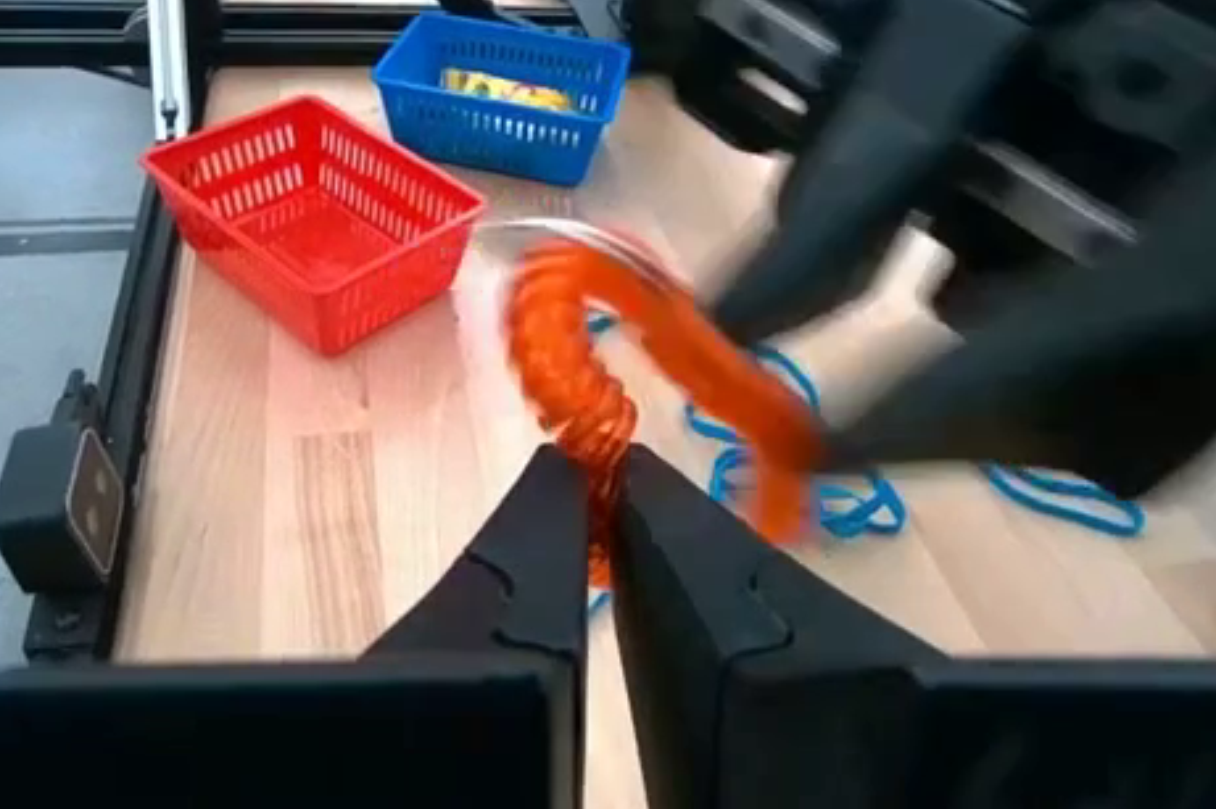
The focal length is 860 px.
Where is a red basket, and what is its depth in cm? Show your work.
Position in the image: (323, 220)
Opposite edges: (214, 127), (428, 298)
Apparent size = √((428 − 214)² + (298 − 127)²) = 274 px
Actual size ≈ 15.3 cm
Distance = focal length × actual size ÷ apparent size = 860 × 15.3 ÷ 274 = 48.0 cm
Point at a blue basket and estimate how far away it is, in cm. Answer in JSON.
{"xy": [462, 130], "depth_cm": 53.6}
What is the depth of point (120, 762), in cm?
3.5
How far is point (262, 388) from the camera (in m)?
0.405
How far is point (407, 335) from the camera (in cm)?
43.9
